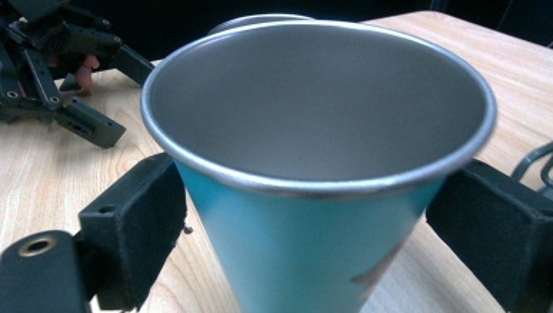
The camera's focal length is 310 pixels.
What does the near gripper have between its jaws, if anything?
It has a teal cup with a silver rim between its jaws.

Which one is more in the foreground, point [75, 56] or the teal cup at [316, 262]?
The teal cup at [316, 262] sits closer.

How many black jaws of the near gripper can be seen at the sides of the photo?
There are two black jaws.

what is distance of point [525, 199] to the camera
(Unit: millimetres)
Depth: 65 mm.

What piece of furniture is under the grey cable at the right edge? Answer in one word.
Table

